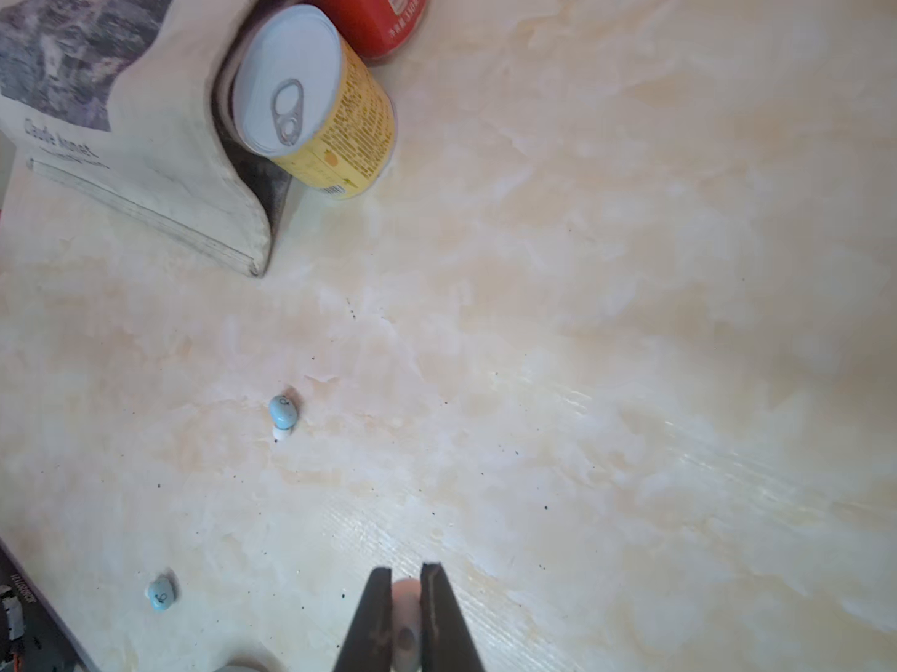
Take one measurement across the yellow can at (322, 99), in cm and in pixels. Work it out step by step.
Real size ≈ 7.3 cm
Edges: (255, 153), (365, 66)
Size in the image = √((365 − 255)² + (153 − 66)²) = 140 px
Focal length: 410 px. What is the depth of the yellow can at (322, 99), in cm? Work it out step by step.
Distance = focal length × real size ÷ size in the image = 410 × 7.3 ÷ 140 = 21.4 cm
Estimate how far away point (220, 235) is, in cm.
31.2
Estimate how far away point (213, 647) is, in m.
0.299
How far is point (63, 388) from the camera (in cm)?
40.6
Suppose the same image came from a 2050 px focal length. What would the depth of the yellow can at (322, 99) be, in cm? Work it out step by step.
Distance = focal length × real size ÷ size in the image = 2050 × 7.3 ÷ 140 = 106.9 cm
